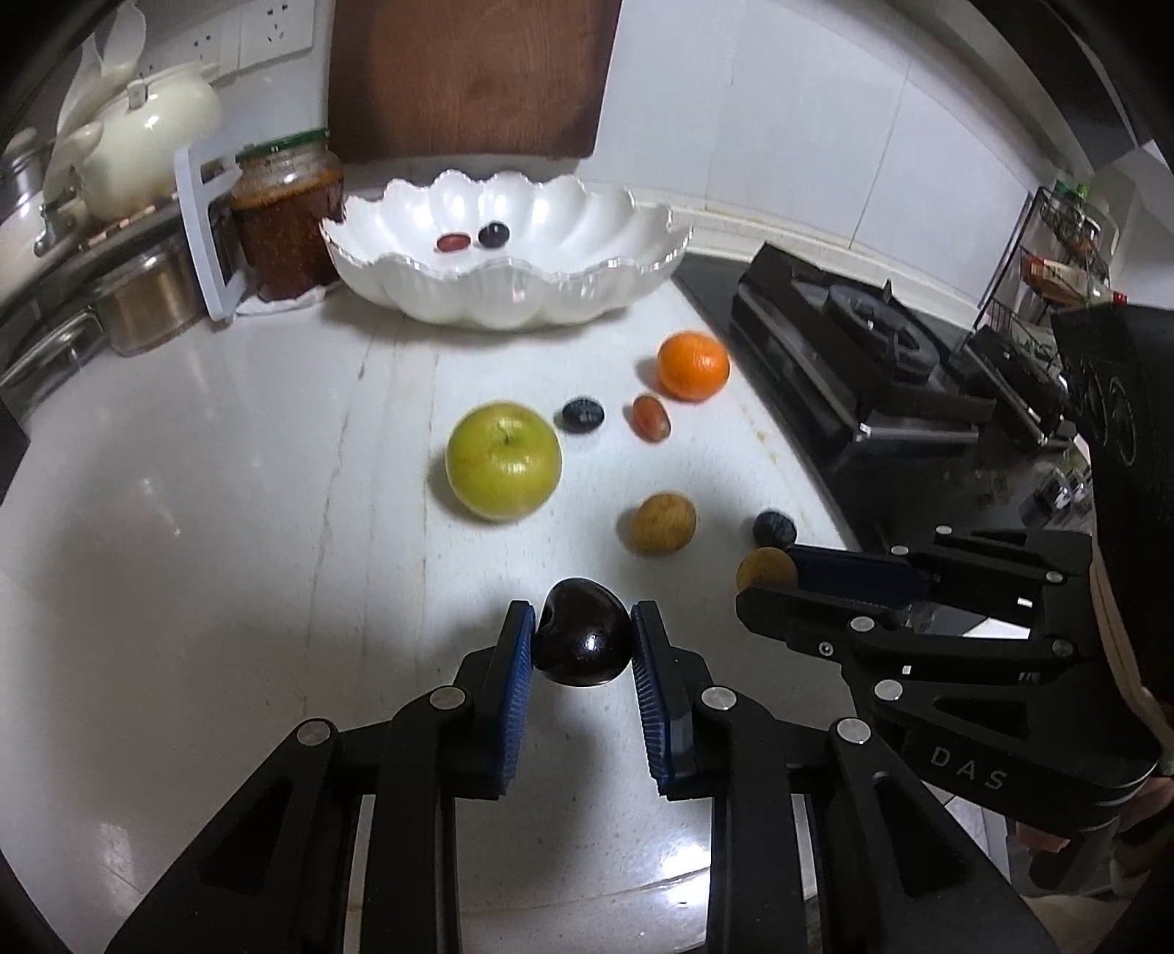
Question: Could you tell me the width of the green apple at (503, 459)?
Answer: 4.6 centimeters

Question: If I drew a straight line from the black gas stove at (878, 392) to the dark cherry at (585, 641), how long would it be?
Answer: 25.9 centimeters

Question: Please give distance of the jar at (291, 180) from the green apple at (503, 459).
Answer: 30.2 centimeters

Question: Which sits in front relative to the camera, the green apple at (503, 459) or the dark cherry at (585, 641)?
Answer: The dark cherry

